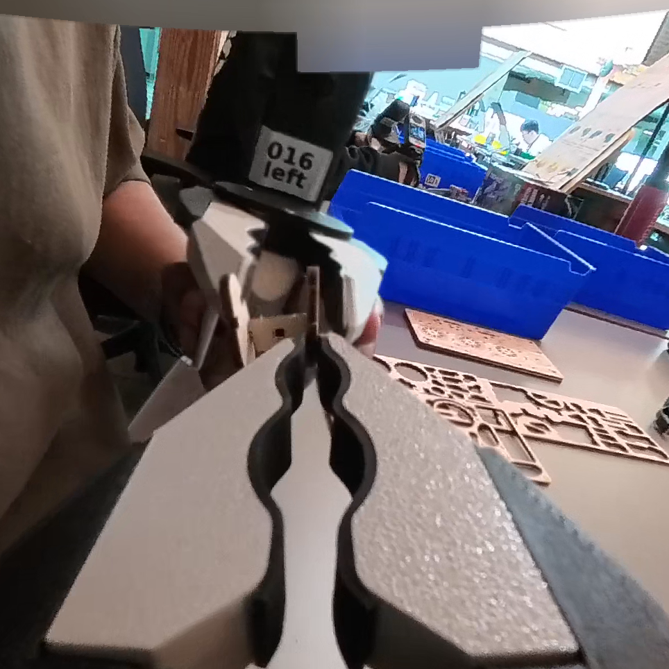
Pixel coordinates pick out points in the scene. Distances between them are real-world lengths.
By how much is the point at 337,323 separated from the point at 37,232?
11.8 cm

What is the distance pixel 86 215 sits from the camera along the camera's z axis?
253mm

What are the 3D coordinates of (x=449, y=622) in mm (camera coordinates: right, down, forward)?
(13, 34, 64)

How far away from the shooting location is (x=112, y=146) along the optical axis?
36.9cm

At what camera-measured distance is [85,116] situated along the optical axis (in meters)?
0.26

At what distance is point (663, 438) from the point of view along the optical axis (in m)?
0.55

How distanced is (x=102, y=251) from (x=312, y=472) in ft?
0.68

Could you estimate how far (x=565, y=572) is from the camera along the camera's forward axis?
2.82 inches

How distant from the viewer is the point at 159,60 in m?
1.84

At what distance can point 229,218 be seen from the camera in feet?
0.74

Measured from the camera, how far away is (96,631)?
0.06 meters

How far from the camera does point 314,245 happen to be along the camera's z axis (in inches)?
9.85

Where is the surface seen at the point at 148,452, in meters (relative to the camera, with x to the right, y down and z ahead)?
(-0.031, 0.020, 0.091)

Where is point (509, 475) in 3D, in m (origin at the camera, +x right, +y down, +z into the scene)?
(0.028, 0.023, 0.089)
